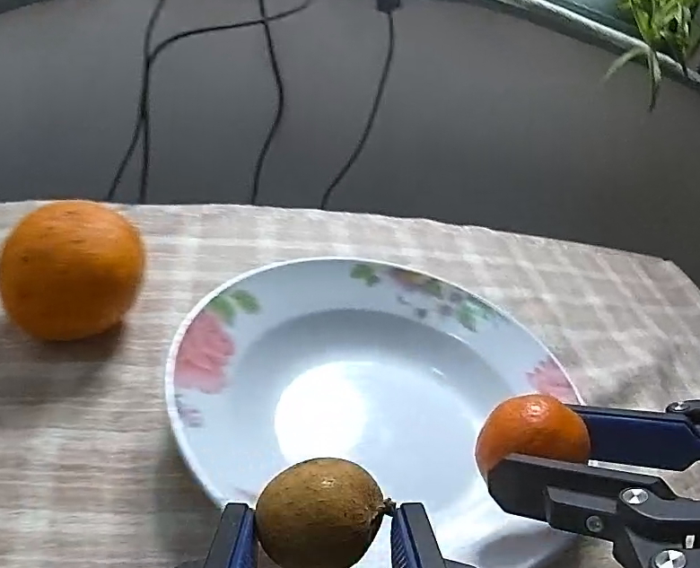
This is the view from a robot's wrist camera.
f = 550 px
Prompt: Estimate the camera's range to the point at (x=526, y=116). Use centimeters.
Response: 51.8 cm.

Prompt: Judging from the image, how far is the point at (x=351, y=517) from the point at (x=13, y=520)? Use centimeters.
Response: 13.4 cm.

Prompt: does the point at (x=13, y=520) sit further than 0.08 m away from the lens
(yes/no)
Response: Yes.

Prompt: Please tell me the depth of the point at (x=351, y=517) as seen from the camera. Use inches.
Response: 4.1 in.

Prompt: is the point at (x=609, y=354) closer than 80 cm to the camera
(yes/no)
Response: Yes.

